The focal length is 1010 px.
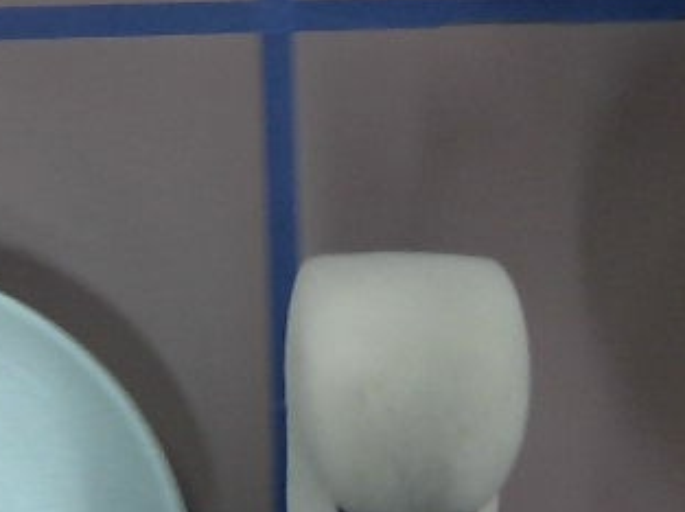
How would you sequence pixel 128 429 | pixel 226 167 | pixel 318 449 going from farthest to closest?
pixel 226 167 > pixel 128 429 > pixel 318 449

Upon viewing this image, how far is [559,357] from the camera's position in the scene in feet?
1.033

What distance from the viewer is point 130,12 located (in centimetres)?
29.9

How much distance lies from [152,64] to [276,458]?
0.124 meters

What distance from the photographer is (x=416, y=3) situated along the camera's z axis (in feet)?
1.002

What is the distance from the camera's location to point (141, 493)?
290 millimetres

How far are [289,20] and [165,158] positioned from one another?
56mm

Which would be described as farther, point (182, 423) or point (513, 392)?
point (182, 423)

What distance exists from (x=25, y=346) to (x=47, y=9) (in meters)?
0.100

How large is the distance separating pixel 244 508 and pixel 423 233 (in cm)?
9.9

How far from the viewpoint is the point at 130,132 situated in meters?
0.301

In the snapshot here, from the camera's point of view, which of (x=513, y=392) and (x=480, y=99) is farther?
(x=480, y=99)

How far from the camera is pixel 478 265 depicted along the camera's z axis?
172 millimetres

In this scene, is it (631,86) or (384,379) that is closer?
(384,379)

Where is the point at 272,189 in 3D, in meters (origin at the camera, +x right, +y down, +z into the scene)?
(-0.021, -0.020, 0.305)

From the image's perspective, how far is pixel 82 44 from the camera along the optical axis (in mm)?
298

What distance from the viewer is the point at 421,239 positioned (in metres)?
0.310

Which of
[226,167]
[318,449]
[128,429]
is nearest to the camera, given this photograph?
[318,449]

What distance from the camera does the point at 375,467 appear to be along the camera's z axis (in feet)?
0.504

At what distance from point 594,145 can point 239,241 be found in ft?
0.371

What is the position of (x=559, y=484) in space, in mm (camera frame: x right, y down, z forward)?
(66, 70, 317)

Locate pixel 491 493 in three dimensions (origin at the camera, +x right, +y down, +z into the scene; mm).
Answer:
(22, 35, 154)

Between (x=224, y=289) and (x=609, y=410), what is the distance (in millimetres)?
124
